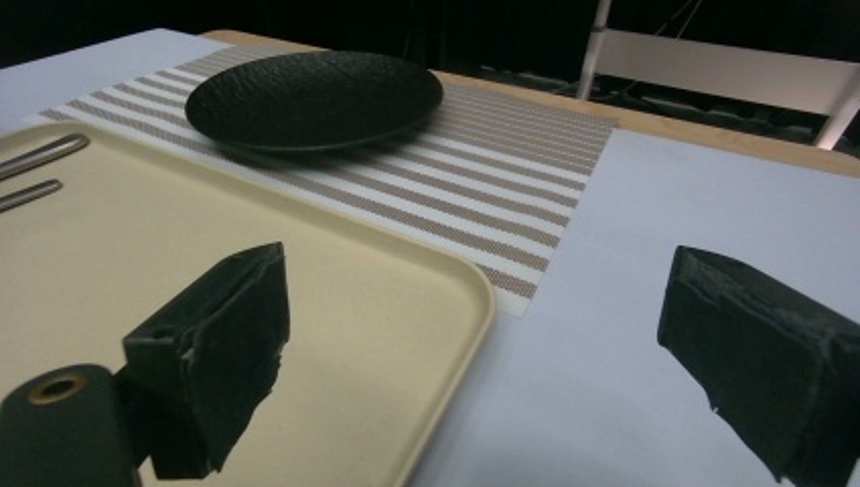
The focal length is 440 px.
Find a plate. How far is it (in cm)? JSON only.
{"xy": [323, 100], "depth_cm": 38.8}
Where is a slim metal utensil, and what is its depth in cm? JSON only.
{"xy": [74, 143], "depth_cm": 32.6}
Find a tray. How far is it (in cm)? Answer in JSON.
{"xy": [108, 244], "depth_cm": 24.7}
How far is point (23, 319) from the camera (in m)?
0.21
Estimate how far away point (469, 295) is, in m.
0.22
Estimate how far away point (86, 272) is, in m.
0.23
